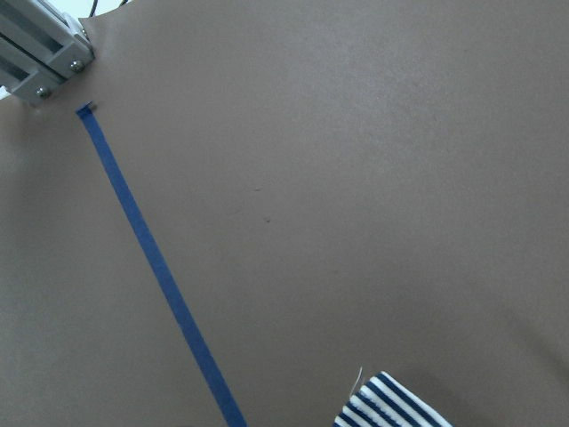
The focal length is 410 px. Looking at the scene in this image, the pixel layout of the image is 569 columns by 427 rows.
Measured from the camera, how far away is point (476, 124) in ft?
0.741

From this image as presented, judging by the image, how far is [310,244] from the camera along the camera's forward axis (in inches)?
9.23

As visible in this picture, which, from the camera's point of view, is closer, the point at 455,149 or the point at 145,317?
the point at 455,149

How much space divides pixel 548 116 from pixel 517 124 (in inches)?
0.61

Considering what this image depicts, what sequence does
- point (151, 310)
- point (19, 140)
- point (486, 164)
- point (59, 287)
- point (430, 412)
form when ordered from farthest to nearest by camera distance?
1. point (19, 140)
2. point (59, 287)
3. point (151, 310)
4. point (486, 164)
5. point (430, 412)

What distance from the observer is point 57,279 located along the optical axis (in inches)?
10.76

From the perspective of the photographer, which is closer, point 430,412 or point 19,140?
point 430,412

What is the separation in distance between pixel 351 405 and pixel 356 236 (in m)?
0.086

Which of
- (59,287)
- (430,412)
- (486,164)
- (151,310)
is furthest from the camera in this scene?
(59,287)

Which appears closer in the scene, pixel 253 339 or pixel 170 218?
pixel 253 339

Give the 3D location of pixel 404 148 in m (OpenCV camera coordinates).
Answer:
(0.068, -0.036, 0.233)

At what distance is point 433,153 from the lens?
8.98 inches

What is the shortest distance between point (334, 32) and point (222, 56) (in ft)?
0.256

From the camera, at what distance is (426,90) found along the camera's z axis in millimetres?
239

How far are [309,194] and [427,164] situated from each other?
0.068 meters

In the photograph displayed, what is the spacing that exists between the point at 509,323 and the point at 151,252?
8.05 inches

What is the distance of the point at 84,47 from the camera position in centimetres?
29.9

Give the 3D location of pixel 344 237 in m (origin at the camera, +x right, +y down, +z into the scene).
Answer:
(0.033, 0.014, 0.230)

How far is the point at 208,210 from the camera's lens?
0.257 metres

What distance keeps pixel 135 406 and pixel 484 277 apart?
0.673ft

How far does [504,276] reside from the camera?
0.202 m

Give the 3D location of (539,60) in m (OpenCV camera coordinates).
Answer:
(0.140, -0.084, 0.226)

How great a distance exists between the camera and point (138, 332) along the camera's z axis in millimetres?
249
